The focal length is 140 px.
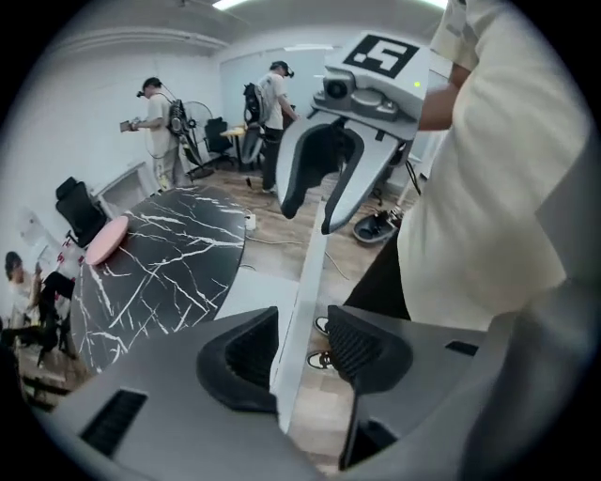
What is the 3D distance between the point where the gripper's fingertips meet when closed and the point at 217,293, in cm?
24.2

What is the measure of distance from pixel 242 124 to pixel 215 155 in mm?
1015

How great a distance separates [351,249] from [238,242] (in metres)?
1.113

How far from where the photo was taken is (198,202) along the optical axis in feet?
1.532

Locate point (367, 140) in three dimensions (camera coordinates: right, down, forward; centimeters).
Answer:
(5.6, -8.5, 9.9)

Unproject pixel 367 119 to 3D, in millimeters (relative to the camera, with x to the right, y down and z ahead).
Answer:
(60, -109, 99)

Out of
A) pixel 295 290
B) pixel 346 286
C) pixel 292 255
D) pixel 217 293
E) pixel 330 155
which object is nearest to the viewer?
pixel 330 155

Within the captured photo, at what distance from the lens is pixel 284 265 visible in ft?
3.701

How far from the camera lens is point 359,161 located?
3.97 inches

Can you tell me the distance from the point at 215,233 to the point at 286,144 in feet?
1.133

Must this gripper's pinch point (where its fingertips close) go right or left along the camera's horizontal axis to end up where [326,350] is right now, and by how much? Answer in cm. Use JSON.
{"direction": "right", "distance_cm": 13.6}

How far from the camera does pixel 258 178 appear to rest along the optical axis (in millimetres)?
2179

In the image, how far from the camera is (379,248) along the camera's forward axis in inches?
50.96

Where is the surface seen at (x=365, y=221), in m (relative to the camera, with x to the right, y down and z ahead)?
(0.687, -0.202, 1.437)

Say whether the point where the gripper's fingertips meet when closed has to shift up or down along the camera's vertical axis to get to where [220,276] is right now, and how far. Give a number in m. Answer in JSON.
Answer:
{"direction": "down", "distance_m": 0.028}

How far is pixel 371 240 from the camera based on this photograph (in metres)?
1.258

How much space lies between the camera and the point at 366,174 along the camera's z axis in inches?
3.92

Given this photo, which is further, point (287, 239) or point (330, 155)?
point (287, 239)

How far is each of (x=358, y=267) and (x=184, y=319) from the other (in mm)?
1173

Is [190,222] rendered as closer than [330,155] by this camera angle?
No

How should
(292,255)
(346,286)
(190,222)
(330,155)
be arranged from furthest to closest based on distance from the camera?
(292,255) > (346,286) > (190,222) > (330,155)

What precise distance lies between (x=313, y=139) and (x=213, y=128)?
3.576m

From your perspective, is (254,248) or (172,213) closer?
(172,213)

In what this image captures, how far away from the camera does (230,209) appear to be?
0.444 meters

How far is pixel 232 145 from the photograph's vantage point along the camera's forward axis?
2.551 m

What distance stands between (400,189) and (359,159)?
10.093ft

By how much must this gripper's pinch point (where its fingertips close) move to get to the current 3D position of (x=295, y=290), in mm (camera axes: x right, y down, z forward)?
(-33, 149, 436)
